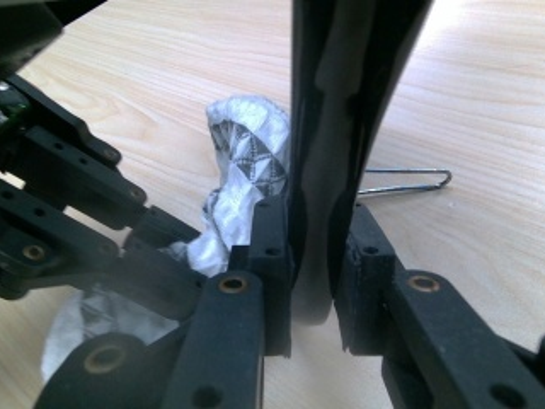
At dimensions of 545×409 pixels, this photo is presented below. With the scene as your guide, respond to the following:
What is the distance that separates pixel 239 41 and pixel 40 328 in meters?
0.28

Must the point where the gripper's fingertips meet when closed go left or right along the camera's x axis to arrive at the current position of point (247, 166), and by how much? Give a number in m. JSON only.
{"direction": "left", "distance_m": 0.019}

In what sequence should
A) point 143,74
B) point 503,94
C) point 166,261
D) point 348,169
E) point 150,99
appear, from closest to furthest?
point 348,169 → point 166,261 → point 503,94 → point 150,99 → point 143,74

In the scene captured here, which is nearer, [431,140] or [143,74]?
[431,140]

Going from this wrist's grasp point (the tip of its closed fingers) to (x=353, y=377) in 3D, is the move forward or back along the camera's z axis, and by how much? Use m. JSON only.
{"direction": "forward", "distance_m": 0.037}

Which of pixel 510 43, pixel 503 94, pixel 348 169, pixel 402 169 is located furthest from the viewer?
pixel 510 43

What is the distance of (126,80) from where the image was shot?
0.34 metres

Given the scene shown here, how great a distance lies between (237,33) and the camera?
35.7 centimetres

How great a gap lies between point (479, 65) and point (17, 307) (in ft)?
1.08

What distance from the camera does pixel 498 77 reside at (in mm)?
244

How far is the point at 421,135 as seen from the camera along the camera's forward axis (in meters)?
0.23

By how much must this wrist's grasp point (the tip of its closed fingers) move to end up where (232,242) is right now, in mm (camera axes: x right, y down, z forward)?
(-23, 7, 15)

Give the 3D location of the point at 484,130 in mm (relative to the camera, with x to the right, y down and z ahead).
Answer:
(126, -44, 218)

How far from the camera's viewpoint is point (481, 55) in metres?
0.26

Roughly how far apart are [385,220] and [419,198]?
2.3 cm

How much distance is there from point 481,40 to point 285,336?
28.9 cm

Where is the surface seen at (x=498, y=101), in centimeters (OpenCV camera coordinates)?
(14.2, -6.5, 23.0)

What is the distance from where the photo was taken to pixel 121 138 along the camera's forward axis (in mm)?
286

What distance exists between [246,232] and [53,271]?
0.199 ft

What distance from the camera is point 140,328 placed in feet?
0.44

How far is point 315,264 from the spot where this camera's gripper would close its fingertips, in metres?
0.03

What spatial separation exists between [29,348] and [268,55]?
26.9cm

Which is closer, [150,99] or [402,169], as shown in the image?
[402,169]

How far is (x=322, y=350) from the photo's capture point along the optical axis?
0.16m

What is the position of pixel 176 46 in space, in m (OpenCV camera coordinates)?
(-0.095, -0.155, 0.364)

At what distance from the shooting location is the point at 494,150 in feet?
0.68

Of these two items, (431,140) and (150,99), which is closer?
(431,140)
